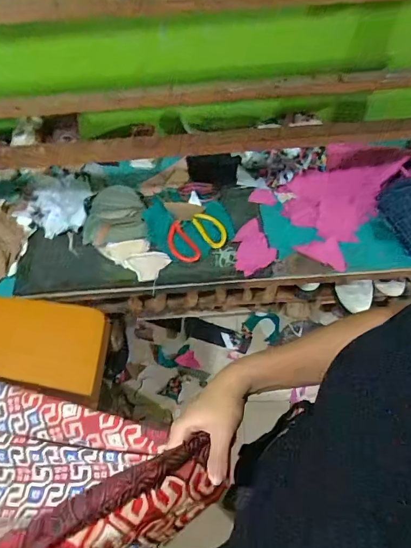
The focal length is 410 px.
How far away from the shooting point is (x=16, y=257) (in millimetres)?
907

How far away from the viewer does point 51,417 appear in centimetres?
54.0

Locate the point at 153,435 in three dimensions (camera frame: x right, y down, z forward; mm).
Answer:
(-61, 188, 478)

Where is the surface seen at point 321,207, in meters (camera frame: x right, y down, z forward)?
(0.273, -0.156, 0.980)

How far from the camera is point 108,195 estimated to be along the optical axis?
917mm

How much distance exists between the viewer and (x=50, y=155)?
72.5cm

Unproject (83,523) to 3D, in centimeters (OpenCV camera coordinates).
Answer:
(-8.9, 18.2, 29.8)

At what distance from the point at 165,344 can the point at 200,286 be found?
0.632 metres

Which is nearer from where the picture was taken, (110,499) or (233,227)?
(110,499)

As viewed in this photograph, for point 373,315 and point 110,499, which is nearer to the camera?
point 110,499

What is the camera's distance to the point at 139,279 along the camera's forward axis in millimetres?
864

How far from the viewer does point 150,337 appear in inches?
57.97

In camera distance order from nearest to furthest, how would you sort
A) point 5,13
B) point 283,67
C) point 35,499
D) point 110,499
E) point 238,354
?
point 110,499
point 35,499
point 5,13
point 283,67
point 238,354

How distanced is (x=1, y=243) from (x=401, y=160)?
36.49 inches

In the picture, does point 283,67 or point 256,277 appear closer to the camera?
point 256,277

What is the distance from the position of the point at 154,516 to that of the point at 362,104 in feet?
3.543

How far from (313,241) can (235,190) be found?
0.221 m

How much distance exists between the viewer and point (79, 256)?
0.897 m

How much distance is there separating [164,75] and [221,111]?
16.8cm

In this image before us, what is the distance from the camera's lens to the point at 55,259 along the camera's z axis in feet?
2.949

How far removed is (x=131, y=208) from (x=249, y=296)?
15.34 inches

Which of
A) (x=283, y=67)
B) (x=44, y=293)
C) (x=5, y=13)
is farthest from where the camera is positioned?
(x=283, y=67)

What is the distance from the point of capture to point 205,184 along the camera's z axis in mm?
1005
